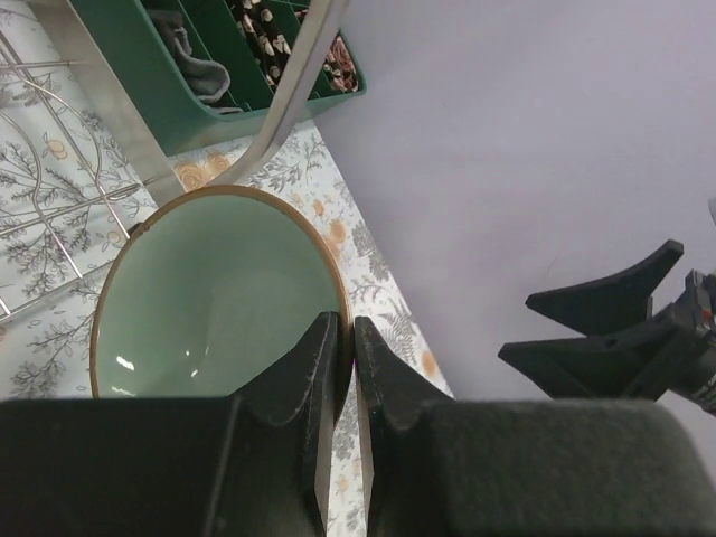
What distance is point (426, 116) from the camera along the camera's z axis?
55.7cm

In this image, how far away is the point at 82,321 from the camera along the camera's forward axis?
10.70 inches

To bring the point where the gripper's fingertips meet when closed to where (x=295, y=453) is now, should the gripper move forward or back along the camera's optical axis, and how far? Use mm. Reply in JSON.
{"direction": "back", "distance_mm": 89}

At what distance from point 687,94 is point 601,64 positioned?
9.0 cm

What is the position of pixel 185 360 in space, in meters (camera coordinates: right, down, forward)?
(-0.069, 0.037, 0.183)

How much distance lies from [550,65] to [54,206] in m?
0.50

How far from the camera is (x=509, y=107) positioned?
20.33 inches

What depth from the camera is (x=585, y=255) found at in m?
0.55

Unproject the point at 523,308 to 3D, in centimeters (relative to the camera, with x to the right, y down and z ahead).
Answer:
(24.2, 5.0, 60.9)

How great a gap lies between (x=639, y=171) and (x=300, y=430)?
559 mm

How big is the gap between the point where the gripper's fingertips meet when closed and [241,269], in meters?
0.06

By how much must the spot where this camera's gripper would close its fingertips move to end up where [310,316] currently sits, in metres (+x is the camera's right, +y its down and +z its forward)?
(-0.013, -0.001, 0.019)

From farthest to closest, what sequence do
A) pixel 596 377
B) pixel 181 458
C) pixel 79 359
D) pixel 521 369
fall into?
pixel 521 369 → pixel 596 377 → pixel 79 359 → pixel 181 458

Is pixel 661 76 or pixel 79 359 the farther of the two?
pixel 661 76

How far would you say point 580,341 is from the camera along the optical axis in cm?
29.5

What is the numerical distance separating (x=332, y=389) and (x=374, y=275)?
0.46 m

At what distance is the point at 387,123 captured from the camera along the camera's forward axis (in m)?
0.58

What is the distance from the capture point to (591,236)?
539 millimetres

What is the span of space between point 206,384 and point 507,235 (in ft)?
1.60

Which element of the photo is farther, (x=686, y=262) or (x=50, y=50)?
(x=686, y=262)

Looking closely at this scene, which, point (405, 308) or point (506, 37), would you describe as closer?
point (506, 37)

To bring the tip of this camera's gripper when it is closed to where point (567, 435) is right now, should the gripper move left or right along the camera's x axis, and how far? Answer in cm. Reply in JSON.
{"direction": "right", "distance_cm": 1.8}

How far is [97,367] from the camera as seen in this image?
17.1 cm

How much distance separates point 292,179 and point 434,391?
44.1cm

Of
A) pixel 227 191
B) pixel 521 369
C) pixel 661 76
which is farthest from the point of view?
pixel 661 76

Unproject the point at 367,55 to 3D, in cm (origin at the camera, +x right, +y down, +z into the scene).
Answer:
(2.3, -27.6, 55.6)

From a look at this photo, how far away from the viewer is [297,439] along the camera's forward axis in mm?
61
